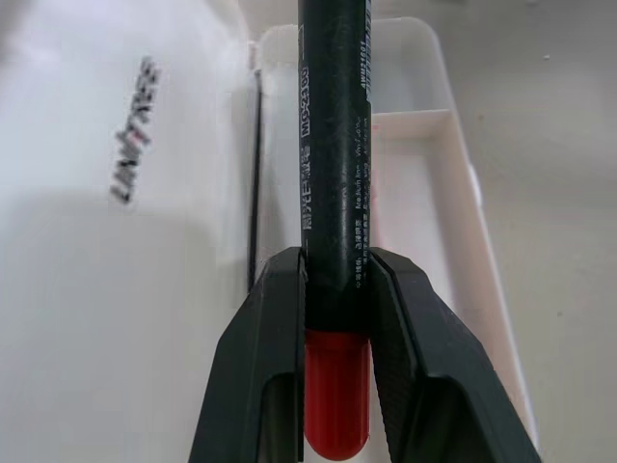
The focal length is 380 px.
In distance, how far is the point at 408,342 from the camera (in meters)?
0.062

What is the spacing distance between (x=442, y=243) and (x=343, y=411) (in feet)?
0.338

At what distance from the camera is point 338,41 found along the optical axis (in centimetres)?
8.9

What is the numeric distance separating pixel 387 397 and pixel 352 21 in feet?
0.276

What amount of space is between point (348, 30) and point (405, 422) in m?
0.084

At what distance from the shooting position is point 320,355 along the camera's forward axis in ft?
0.291

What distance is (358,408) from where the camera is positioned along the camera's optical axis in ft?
0.301

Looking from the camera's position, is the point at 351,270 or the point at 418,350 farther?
the point at 351,270

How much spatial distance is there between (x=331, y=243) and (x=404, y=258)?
0.059 ft

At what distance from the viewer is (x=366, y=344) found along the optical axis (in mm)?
90

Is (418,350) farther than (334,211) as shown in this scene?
No

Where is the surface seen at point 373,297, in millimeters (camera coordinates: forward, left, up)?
(86, -15, -15)

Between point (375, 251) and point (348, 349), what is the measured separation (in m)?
0.024

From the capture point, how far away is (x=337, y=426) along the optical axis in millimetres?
90

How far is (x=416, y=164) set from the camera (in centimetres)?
18.8

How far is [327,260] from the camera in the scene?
87 millimetres

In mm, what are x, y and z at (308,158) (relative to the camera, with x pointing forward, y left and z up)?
(93, 0, 18)

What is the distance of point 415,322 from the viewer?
64 millimetres

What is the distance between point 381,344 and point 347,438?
30 mm

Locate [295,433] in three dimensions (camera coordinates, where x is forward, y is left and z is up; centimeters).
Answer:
(6.3, 0.2, -3.3)
